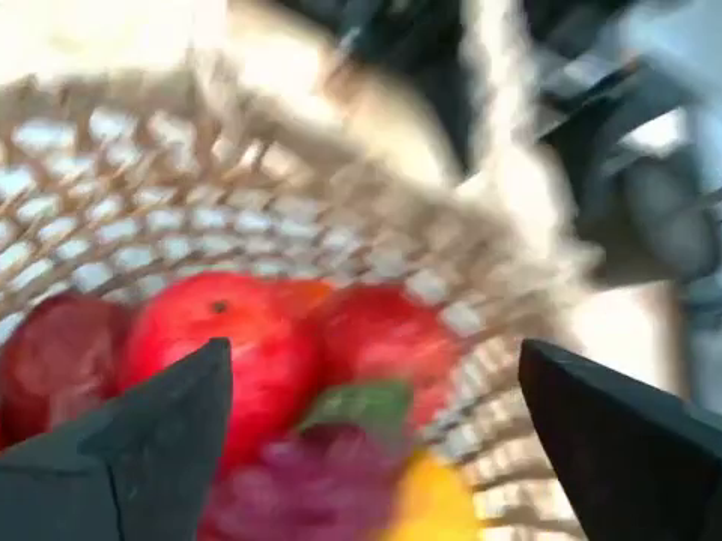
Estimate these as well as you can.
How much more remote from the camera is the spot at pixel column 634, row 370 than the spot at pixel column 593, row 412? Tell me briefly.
The spot at pixel column 634, row 370 is farther by 39.2 cm.
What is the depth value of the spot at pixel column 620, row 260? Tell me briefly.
Around 43.6 cm.
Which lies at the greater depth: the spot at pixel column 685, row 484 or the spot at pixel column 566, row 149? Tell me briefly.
The more distant is the spot at pixel column 566, row 149.
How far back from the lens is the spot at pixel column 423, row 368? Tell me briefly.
About 23.1 cm.
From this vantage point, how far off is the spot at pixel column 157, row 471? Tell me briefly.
6.7 cm, roughly.
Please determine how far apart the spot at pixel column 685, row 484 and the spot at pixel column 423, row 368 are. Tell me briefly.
Estimated: 16.8 cm.
